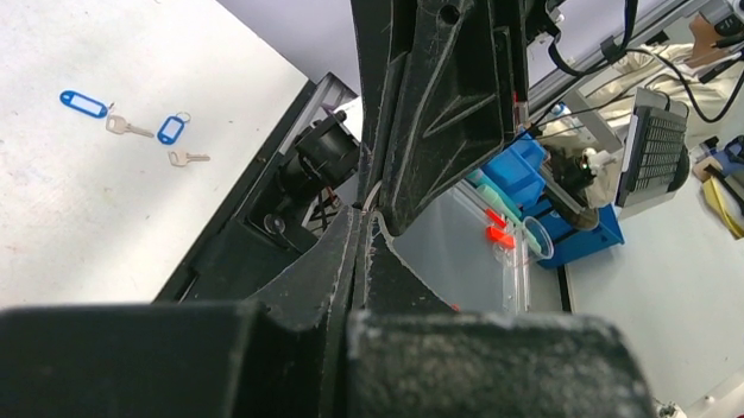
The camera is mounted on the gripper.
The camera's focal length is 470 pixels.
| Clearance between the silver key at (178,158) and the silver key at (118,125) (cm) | 2.7 centimeters |
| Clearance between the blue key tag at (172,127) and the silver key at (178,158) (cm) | 0.9 centimeters |
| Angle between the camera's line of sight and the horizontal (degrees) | 38° |
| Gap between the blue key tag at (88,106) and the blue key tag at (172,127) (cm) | 5.9 centimeters |
